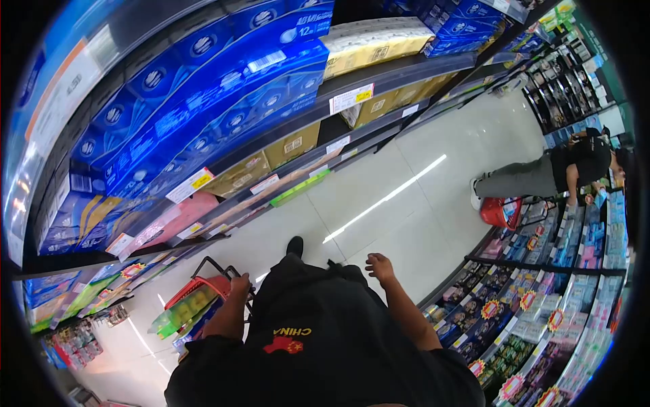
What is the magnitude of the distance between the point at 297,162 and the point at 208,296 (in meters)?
0.947

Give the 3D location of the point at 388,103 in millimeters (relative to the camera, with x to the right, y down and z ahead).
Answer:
(210, -312, 598)

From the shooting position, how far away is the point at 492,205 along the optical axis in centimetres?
139.5

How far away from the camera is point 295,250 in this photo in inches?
52.39

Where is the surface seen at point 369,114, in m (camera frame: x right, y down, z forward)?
(0.142, -0.264, 0.594)

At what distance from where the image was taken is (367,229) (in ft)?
4.954

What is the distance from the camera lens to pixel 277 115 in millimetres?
291

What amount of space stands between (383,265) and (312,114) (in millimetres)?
457

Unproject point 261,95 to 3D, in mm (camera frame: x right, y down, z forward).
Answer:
(-69, -119, 208)

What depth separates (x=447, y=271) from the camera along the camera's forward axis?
4.836 feet

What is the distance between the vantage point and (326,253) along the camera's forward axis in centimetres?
137.8

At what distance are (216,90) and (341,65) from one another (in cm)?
23.2

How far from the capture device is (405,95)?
58.8 centimetres

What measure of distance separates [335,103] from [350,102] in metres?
0.036

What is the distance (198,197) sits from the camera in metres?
0.427

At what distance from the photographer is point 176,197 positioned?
30.2 cm

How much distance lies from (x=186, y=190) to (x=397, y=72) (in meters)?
0.473
